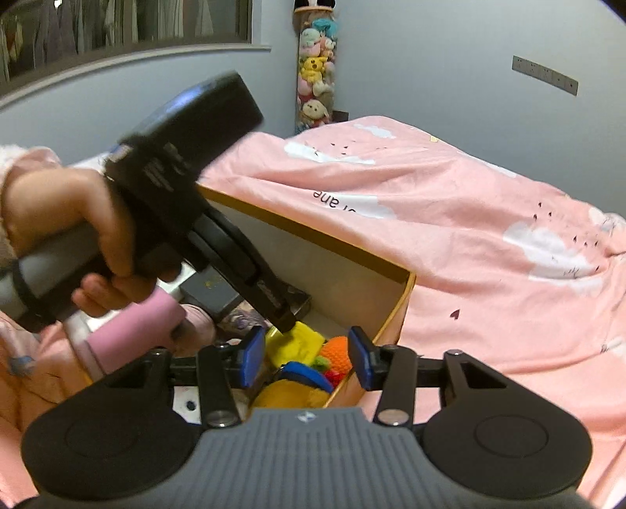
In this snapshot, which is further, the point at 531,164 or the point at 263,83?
the point at 263,83

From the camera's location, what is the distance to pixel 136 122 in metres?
1.142

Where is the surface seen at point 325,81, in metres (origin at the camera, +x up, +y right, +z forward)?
(1.247, 0.125, 1.728)

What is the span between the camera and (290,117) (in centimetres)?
196.6

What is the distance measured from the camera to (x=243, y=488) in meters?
0.036

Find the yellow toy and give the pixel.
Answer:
(299, 343)

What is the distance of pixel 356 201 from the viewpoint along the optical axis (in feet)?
1.674

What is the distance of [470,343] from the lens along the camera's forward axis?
28.8cm

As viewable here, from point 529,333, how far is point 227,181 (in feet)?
1.803

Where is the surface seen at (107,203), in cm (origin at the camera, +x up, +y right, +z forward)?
(2.8, -9.4, 11.3)

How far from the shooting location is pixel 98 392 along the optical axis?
0.183 ft

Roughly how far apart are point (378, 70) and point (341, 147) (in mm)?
1260

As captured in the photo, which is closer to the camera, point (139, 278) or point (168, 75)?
point (139, 278)

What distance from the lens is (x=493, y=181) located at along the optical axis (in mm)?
479

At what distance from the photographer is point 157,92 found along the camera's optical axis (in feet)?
3.749

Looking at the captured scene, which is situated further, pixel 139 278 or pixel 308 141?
pixel 308 141

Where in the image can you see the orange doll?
(338, 352)

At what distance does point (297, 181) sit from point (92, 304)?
1.561 ft

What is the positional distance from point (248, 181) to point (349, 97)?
5.523 feet
